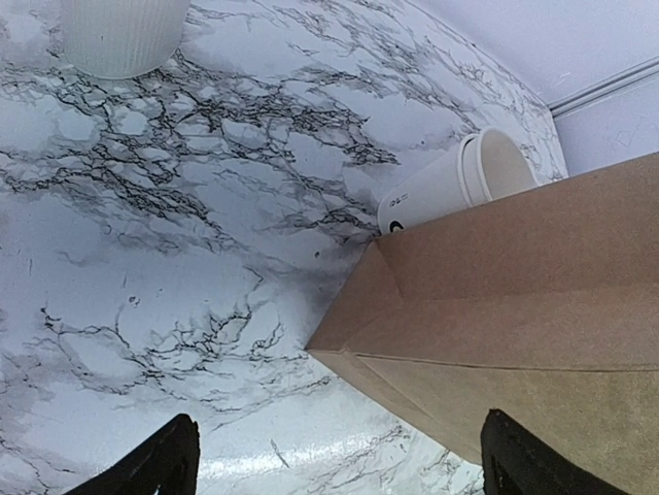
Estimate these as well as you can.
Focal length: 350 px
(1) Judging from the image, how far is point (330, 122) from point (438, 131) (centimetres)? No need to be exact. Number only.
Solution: 16
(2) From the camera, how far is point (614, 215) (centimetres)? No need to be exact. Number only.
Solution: 12
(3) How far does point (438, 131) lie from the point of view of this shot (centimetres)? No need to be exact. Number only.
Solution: 40
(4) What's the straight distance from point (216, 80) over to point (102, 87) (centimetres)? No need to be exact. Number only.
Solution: 10
